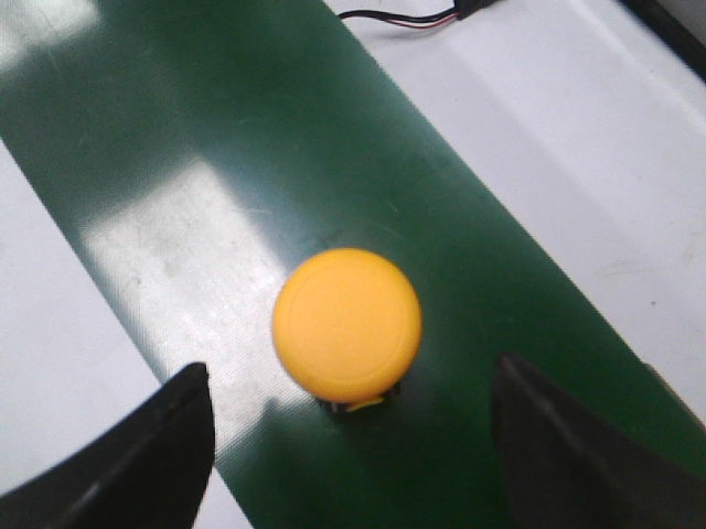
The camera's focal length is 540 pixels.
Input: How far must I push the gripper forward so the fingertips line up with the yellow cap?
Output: 0.029 m
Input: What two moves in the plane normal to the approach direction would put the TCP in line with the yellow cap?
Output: 0.004 m left, 0.003 m up
